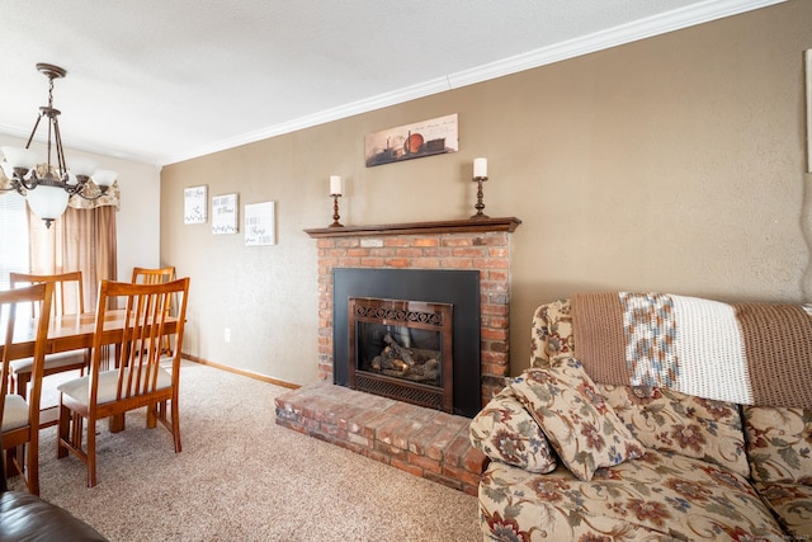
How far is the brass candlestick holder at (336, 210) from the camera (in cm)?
259.8
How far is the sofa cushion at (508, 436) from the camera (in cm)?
115.8
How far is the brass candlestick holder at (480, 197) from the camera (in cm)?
203.3
